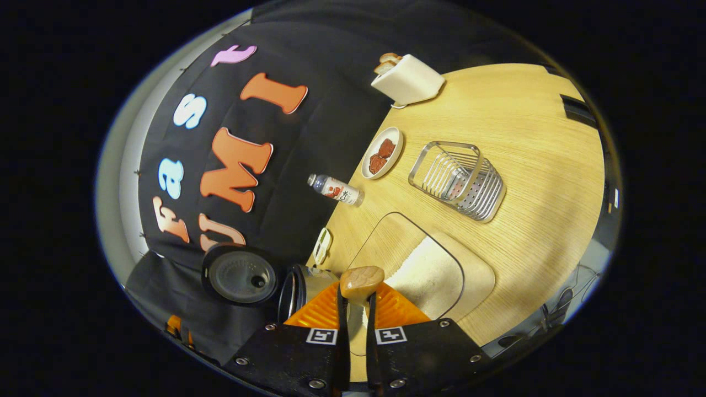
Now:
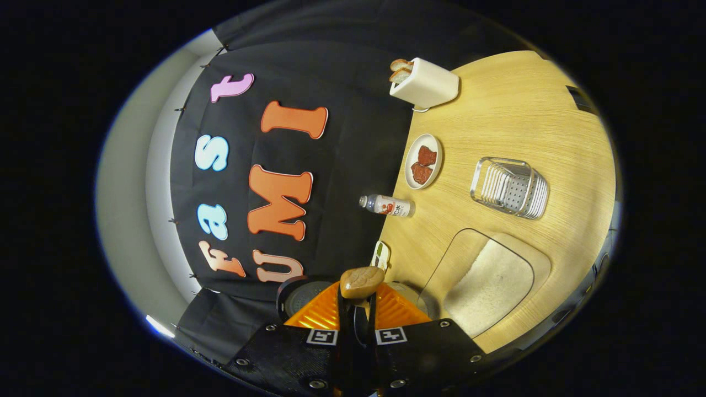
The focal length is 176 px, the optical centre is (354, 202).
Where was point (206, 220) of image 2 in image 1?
[164, 176]
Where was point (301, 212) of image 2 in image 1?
[254, 182]
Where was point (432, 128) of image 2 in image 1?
[401, 123]
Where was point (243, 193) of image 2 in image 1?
[204, 153]
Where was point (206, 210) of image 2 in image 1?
[167, 165]
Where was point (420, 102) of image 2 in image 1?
[398, 97]
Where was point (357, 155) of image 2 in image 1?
[321, 137]
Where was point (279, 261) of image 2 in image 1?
[223, 231]
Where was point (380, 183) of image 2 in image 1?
[339, 170]
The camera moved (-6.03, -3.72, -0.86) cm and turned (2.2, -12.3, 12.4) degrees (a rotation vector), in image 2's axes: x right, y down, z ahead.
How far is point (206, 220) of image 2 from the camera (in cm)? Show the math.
Same point in image 1: (164, 176)
Lens distortion: too large to triangulate
Estimated depth: about 74.3 cm
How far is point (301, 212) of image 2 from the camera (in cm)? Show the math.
Same point in image 1: (254, 182)
Lens distortion: too large to triangulate
Estimated depth: about 79.7 cm
